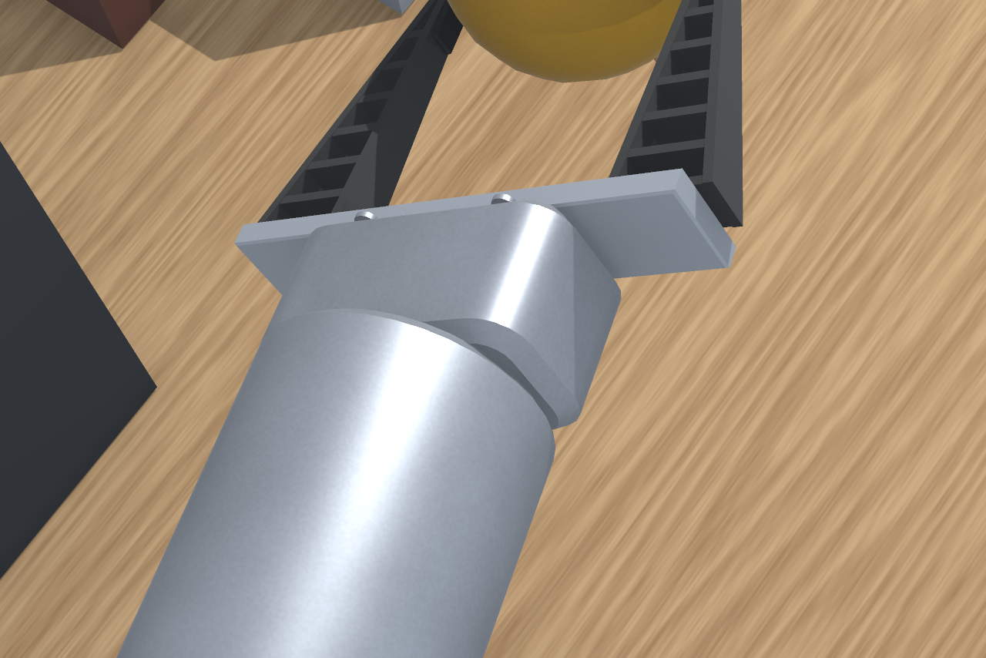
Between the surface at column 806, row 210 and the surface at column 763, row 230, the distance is 0.04 m.
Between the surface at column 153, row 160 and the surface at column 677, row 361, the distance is 0.43 m.
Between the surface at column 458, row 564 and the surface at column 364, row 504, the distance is 0.02 m.
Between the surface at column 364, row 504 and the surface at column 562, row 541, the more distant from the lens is the surface at column 562, row 541.
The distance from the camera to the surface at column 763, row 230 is 1.55 m.
